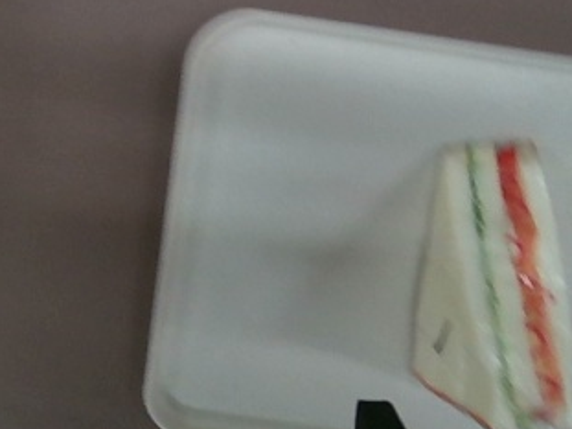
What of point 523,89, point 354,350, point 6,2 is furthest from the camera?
point 354,350

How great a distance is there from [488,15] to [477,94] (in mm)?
41

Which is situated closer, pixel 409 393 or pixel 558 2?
pixel 558 2

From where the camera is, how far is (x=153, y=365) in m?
0.43

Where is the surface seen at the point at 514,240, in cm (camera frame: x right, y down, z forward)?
(11.1, 1.2, 36.7)

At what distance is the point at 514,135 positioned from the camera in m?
0.40

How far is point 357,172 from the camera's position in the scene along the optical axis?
39.9 cm

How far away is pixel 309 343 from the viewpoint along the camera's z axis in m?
0.44

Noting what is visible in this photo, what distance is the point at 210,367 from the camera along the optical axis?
44.1cm

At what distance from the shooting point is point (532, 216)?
373 millimetres

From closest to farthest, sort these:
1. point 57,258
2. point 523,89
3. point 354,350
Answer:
point 523,89 < point 57,258 < point 354,350

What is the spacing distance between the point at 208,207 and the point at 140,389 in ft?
0.43

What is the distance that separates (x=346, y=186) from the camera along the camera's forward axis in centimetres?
40.2

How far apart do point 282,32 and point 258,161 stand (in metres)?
0.07

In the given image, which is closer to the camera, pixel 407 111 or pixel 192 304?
pixel 407 111

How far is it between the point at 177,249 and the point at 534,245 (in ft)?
0.62

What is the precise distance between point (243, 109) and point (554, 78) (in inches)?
6.39

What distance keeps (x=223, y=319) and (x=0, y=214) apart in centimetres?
14.5

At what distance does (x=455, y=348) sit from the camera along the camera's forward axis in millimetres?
375

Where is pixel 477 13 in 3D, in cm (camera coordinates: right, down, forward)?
(9.7, -10.3, 37.2)

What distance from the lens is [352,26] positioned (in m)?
0.37

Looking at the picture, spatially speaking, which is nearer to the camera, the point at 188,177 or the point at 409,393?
the point at 188,177

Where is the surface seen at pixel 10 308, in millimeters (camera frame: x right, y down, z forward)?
(-168, 57, 423)
